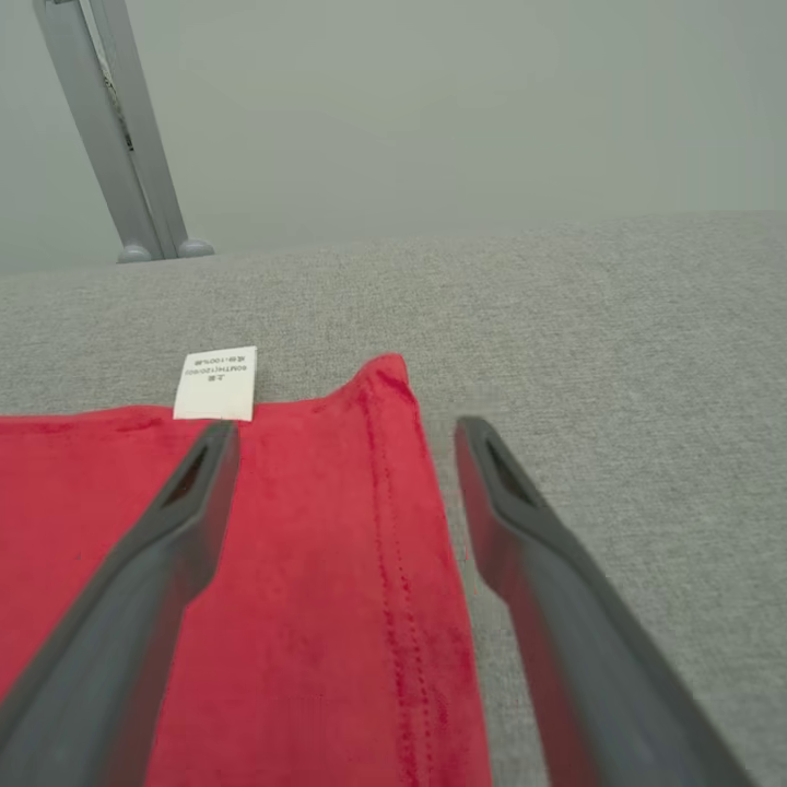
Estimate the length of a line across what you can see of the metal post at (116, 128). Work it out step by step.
True size ≈ 7.7 cm
Edges: (82, 140), (155, 116)
Size in pixels = √((155 − 82)² + (140 − 116)²) = 77 px
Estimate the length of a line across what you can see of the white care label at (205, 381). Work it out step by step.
True size ≈ 2.6 cm
Edges: (179, 381), (253, 383)
Size in pixels = √((253 − 179)² + (383 − 381)²) = 74 px
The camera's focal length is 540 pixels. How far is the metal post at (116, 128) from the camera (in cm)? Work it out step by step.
Distance from the camera = focal length × true size ÷ size in pixels = 540 × 7.7 ÷ 77 = 54.0 cm
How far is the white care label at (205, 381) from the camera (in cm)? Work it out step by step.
Distance from the camera = focal length × true size ÷ size in pixels = 540 × 2.6 ÷ 74 = 19.0 cm
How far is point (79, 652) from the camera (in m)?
0.061
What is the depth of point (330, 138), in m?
0.520
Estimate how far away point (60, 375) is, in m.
0.217
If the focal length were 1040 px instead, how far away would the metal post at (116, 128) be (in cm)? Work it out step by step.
Distance from the camera = focal length × true size ÷ size in pixels = 1040 × 7.7 ÷ 77 = 104.0 cm
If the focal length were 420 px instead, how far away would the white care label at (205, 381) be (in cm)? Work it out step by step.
Distance from the camera = focal length × true size ÷ size in pixels = 420 × 2.6 ÷ 74 = 14.8 cm
